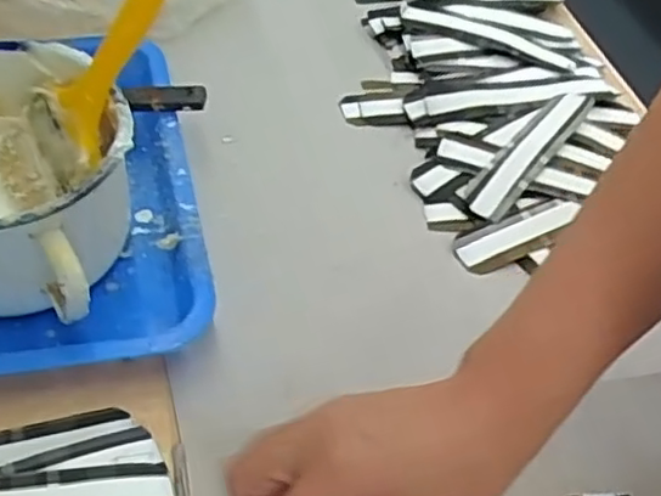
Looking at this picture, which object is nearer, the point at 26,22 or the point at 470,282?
the point at 470,282

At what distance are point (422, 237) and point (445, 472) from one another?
226 millimetres

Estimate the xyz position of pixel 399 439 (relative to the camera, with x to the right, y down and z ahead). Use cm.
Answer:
(2.8, 7.7, 32.0)

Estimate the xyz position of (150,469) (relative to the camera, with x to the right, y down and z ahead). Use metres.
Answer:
(-0.091, 0.112, 0.391)

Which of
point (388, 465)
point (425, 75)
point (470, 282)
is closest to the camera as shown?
point (388, 465)

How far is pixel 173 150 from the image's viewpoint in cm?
50.8

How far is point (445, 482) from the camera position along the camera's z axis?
1.055 ft

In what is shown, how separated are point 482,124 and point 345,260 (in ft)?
0.50

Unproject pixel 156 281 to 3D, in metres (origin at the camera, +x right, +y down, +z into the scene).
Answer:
(-0.105, 0.020, 0.468)

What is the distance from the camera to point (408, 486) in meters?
0.32

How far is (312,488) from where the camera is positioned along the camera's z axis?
0.32 m

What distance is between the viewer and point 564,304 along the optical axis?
327 millimetres

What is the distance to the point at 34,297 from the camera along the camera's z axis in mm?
431

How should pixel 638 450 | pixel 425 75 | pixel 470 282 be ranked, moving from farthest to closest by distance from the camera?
pixel 425 75 → pixel 470 282 → pixel 638 450

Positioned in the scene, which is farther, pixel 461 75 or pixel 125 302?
pixel 461 75

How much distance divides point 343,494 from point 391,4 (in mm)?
474

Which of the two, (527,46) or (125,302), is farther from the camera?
(527,46)

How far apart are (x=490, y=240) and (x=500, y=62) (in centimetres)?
16.9

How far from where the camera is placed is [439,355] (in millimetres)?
479

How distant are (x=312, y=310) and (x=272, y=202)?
0.09m

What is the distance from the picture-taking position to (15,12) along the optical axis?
21.69 inches

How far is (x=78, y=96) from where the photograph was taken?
440 mm

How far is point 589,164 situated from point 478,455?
299 millimetres
